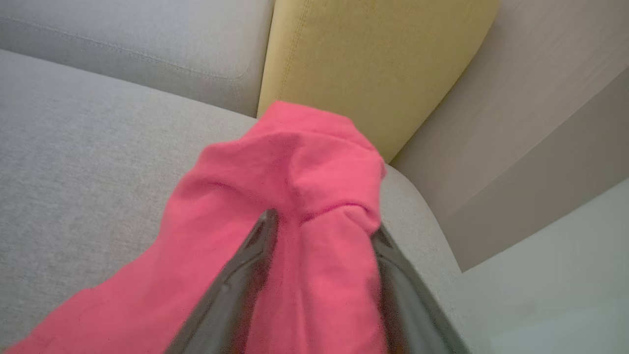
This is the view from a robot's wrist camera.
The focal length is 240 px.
How far away from the viewer does the surface at (75, 182) sit (cm)? Answer in JSON.
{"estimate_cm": 16.9}

Distance, the surface at (85, 168) to the surface at (152, 205) (cm)? Answer in JSON.
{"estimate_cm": 5.9}

From the camera, how far is the surface at (152, 205) (cm)? Answer in JSON.
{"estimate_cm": 18.3}

